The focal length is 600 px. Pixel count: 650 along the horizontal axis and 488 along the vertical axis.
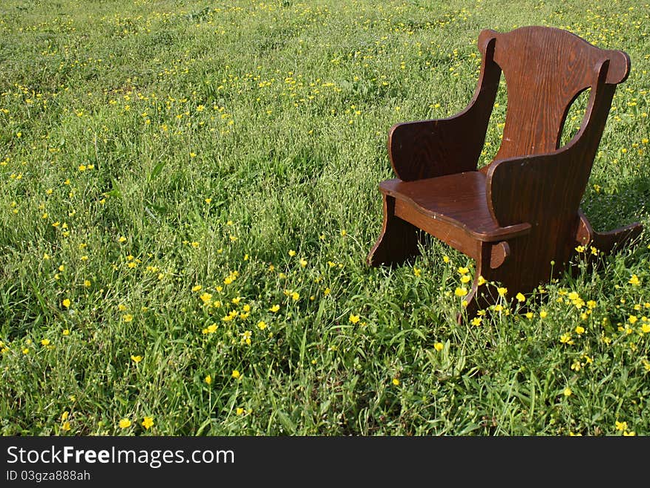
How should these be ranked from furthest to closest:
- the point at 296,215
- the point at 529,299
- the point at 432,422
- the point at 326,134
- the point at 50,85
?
the point at 50,85
the point at 326,134
the point at 296,215
the point at 529,299
the point at 432,422

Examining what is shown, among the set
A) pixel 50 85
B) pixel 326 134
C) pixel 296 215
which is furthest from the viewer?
pixel 50 85

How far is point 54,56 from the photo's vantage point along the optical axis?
7754mm

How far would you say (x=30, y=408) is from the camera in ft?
7.86

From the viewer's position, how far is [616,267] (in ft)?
9.80

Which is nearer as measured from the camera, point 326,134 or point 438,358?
point 438,358

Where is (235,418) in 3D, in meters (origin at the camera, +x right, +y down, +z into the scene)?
(-0.34, 0.67, 2.29)

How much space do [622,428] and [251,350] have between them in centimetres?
146

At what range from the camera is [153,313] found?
2.82 meters

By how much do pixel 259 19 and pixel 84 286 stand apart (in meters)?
7.44

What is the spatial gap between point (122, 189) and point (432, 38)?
5.25 m

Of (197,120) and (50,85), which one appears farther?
(50,85)

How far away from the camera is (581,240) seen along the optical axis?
2.90m

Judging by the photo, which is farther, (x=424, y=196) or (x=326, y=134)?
(x=326, y=134)

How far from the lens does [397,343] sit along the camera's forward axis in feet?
9.08

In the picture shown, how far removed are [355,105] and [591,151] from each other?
3306mm

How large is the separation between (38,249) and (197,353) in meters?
1.39

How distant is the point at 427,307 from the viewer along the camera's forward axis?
2.87 m

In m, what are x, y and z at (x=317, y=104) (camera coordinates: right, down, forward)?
(-0.07, -1.33, 5.70)

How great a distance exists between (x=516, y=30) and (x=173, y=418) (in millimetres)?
2516

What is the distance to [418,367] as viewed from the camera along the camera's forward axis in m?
2.62

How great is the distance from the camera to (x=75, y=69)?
732 centimetres

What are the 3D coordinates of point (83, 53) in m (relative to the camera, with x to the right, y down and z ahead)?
(-3.23, -2.54, 8.02)
